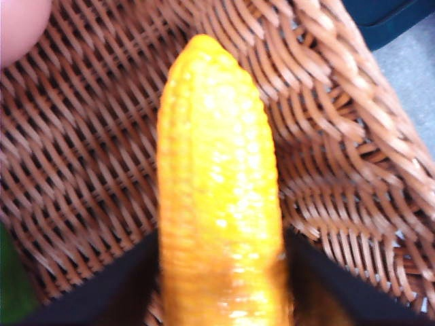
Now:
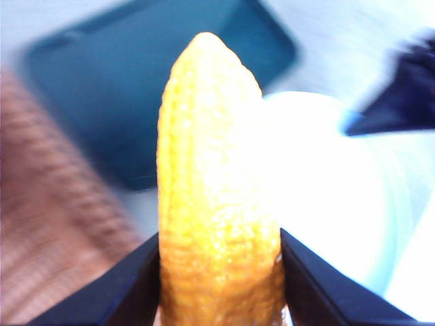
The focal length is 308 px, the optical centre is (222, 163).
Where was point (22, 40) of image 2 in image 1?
out of view
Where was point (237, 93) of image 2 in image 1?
moved
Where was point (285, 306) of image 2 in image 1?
moved
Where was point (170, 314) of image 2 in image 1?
moved
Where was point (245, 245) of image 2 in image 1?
moved
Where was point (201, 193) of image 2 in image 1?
moved
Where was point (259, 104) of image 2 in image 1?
moved
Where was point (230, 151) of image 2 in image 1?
moved
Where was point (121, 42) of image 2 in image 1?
out of view
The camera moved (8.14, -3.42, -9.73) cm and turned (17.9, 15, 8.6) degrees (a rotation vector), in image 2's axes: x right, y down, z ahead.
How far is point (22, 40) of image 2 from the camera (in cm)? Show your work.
Same point in image 1: out of view, so can't triangulate
Estimated depth ~ 27.4 cm
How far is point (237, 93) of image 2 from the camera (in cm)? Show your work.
Same point in image 1: it moved, so can't triangulate
Estimated depth ~ 9.8 cm
